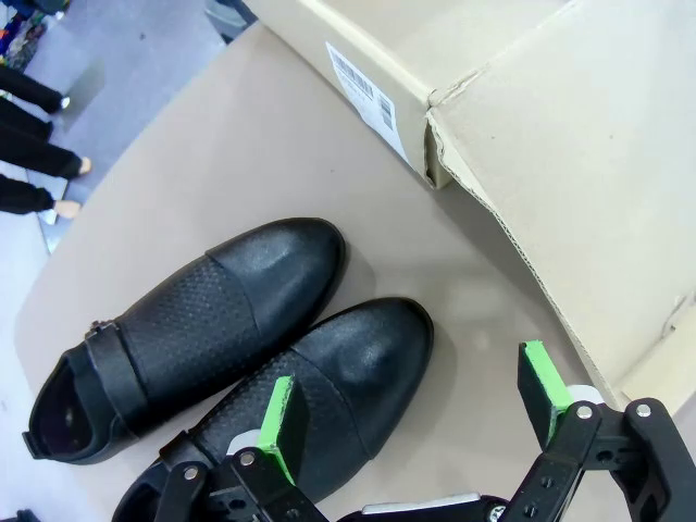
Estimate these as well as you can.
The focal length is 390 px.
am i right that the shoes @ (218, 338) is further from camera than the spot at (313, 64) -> no
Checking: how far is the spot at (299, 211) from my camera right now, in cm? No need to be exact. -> roughly 27cm
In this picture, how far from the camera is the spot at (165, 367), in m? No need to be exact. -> roughly 0.20m
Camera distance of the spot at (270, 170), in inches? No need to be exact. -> roughly 11in
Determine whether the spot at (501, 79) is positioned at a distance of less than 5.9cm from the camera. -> no
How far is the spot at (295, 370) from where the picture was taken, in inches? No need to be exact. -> roughly 8in
